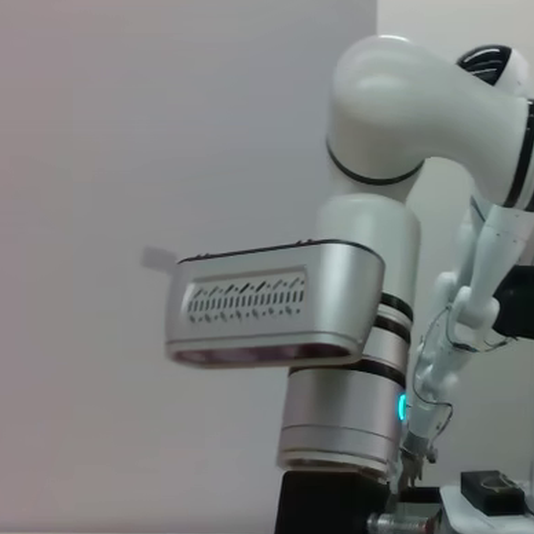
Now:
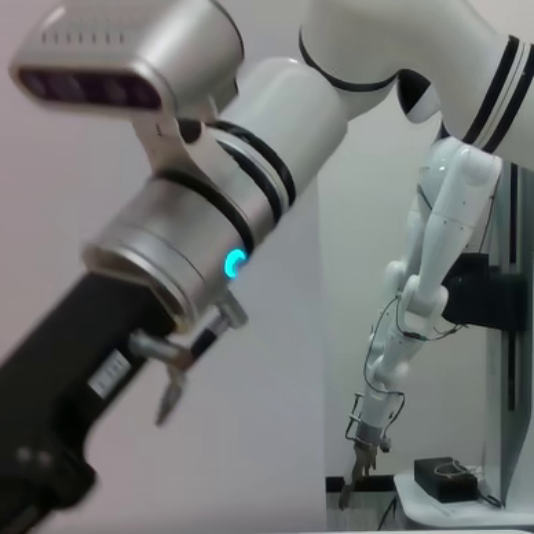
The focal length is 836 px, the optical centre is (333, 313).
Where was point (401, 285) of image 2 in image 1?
[451, 296]
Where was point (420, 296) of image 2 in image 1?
[471, 308]
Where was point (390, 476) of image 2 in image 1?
[436, 488]
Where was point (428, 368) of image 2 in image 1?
[477, 380]
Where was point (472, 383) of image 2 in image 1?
[521, 396]
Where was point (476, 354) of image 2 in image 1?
[526, 367]
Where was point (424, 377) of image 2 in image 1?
[472, 389]
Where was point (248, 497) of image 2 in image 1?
hidden
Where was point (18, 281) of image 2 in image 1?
[88, 284]
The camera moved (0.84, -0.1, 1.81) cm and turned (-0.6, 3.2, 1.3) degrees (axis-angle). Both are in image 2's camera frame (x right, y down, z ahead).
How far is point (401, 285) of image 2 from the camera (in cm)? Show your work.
Match in image 1: (451, 296)
Lens distortion: small
Corrected for the turn = (451, 296) rotated by (0.6, -3.2, -1.3) degrees = (403, 285)
Shift in x = 403 - 401 = 2 px, too small to triangulate
Depth: about 208.5 cm
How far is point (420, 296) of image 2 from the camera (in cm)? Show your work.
Match in image 1: (471, 308)
Lens distortion: small
Corrected for the turn = (471, 308) rotated by (0.6, -3.2, -1.3) degrees = (423, 297)
Shift in x = 423 - 420 = 3 px, too small to triangulate
Depth: about 189.7 cm
